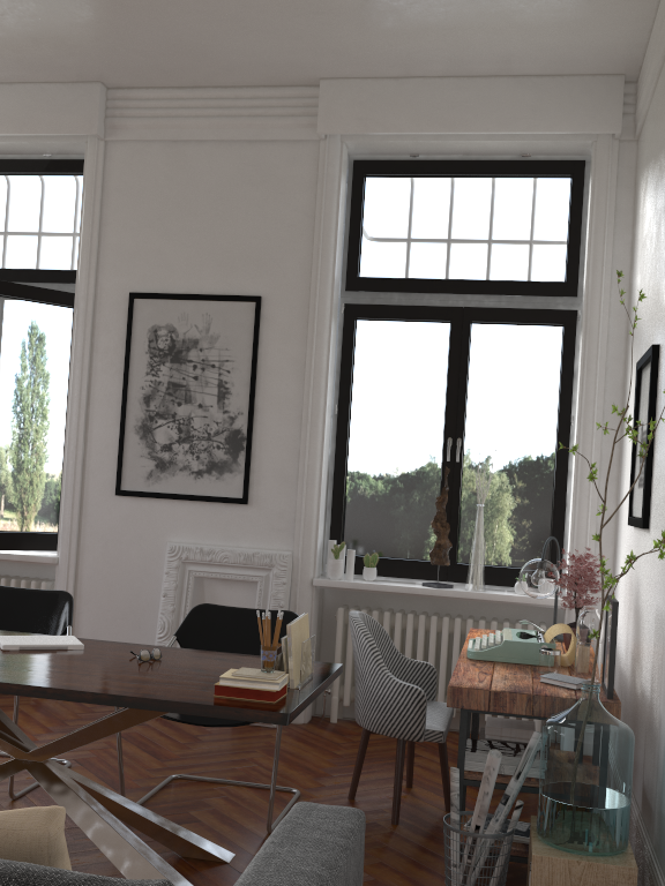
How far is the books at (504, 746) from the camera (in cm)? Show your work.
Edge pixels: (465, 754), (536, 738)
Actual span: about 29.3 cm
Apparent span = sqrt((536 - 465)^2 + (754 - 738)^2) = 73 px
Focal length: about 1020 px
Depth = focal length * actual span / apparent span = 1020 * 29.3 / 73 = 409.4 cm
